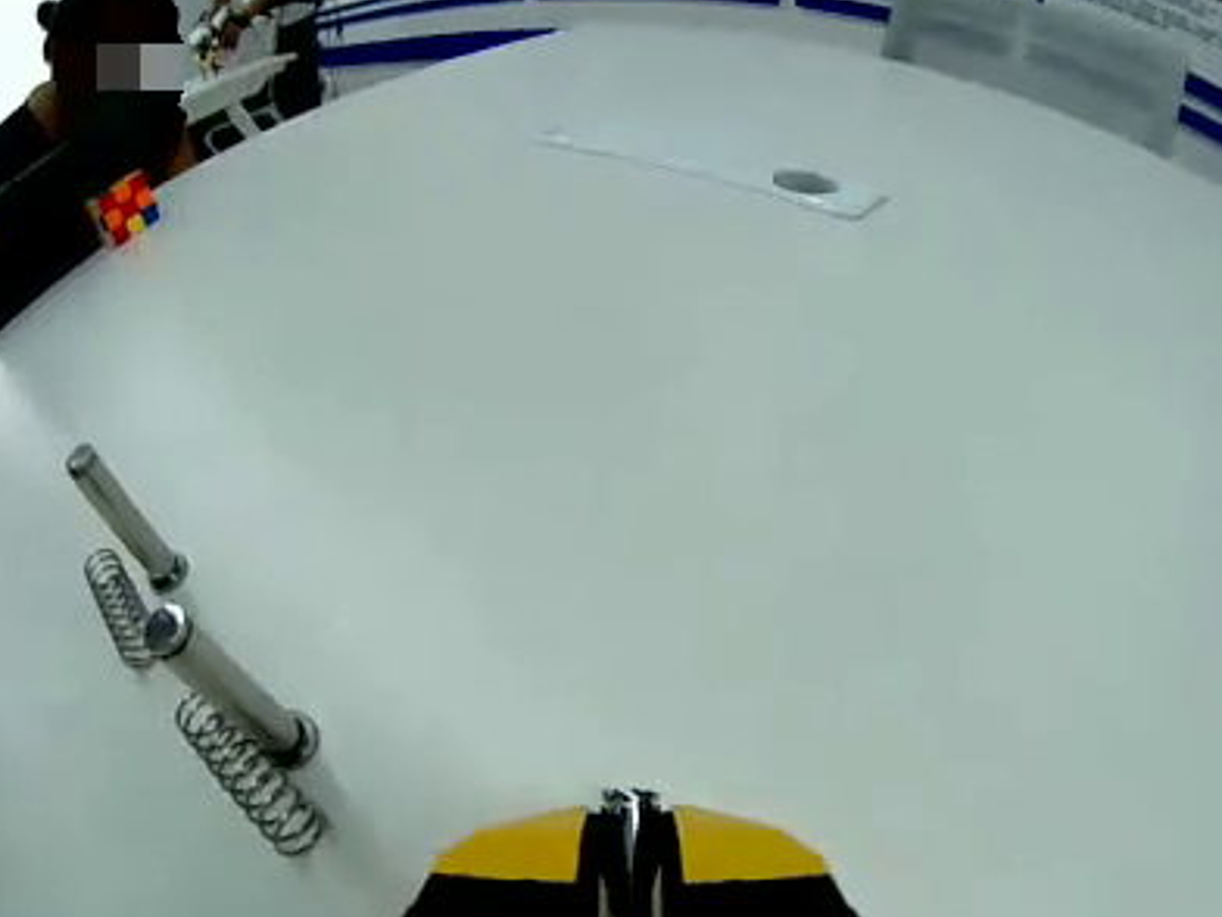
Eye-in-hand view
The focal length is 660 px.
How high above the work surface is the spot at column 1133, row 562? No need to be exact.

It's 0 cm up.

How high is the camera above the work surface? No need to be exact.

It's 15 cm up.

